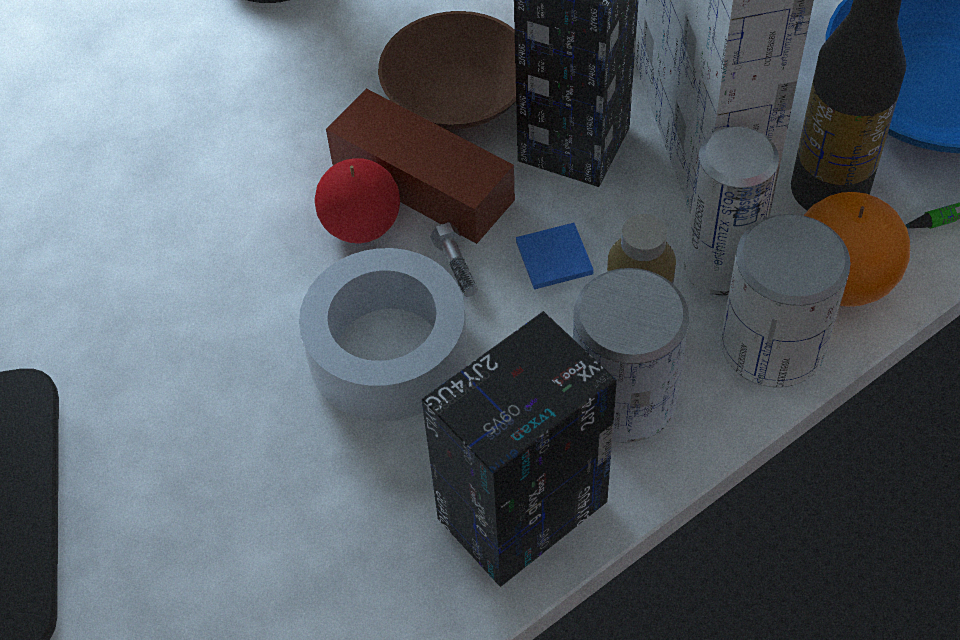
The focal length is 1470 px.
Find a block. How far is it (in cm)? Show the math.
Location: (426, 164)
Edge pixels: (337, 118), (505, 209)
Apparent size = √((505 − 337)² + (209 − 118)²) = 191 px
Real size ≈ 14.8 cm
Depth = focal length × real size ÷ apparent size = 1470 × 14.8 ÷ 191 = 113.9 cm
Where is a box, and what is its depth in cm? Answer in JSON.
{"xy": [521, 446], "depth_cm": 83.3}
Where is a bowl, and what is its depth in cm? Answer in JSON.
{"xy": [451, 68], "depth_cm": 120.9}
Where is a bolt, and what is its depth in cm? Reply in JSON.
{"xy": [454, 256], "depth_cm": 108.8}
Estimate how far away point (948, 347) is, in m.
1.988
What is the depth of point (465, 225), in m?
1.102
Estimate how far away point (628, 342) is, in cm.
92.7
